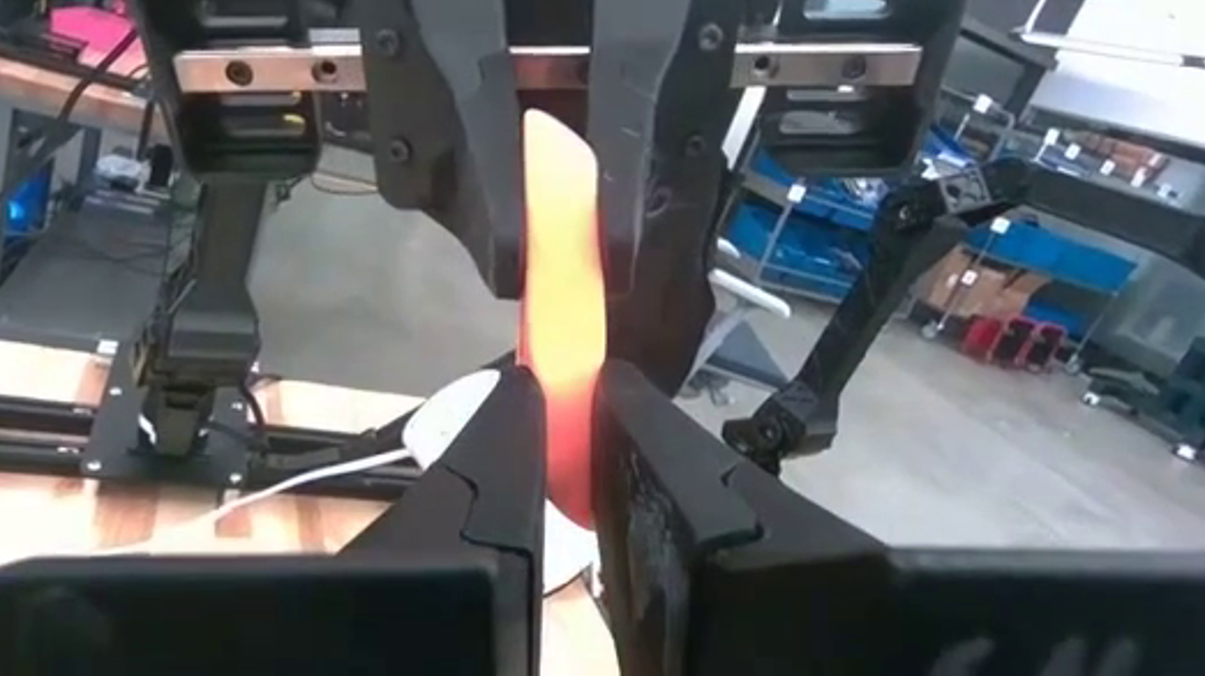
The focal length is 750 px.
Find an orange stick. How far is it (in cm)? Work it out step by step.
Location: (559, 333)
Opposite edges: (523, 318), (606, 320)
Size in pixels = sqrt((606 - 523)^2 + (320 - 318)^2) = 83 px
Actual size ≈ 1.2 cm
Distance = focal length * actual size / size in pixels = 750 * 1.2 / 83 = 10.8 cm
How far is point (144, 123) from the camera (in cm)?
170.2
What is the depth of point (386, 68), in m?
0.159
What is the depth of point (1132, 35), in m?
4.816
